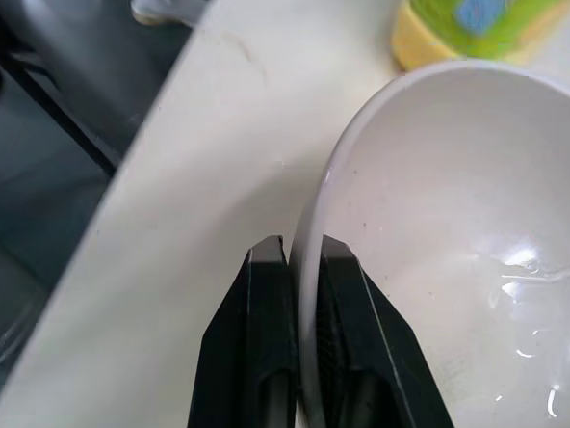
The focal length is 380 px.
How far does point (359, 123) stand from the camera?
8.0 centimetres

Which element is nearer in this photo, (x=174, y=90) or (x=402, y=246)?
(x=402, y=246)

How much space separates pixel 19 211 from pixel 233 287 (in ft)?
3.06

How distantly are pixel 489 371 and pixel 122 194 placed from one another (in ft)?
0.52

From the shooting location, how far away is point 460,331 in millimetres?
136

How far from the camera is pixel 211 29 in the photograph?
211mm

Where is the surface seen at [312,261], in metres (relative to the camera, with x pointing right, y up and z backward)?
(0.005, -0.009, -0.070)

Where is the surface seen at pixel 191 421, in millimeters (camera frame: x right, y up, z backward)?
(-14, -31, -55)

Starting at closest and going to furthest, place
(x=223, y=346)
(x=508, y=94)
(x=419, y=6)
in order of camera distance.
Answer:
(x=223, y=346), (x=508, y=94), (x=419, y=6)

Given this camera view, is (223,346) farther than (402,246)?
No

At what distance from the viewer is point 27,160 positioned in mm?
840

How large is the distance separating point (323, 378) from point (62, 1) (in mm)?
354

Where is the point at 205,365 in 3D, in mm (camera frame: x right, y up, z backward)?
(-13, -24, -60)

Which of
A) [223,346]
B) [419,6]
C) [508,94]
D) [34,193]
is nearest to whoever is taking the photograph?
[223,346]

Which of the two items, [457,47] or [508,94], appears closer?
[508,94]

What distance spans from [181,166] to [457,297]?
0.13 meters

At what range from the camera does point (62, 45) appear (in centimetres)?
30.7

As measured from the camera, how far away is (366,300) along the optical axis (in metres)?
0.07

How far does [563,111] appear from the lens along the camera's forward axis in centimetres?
11.6

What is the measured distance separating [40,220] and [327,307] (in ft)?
3.00

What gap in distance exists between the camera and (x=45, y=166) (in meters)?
0.84

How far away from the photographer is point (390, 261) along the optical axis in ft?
0.44
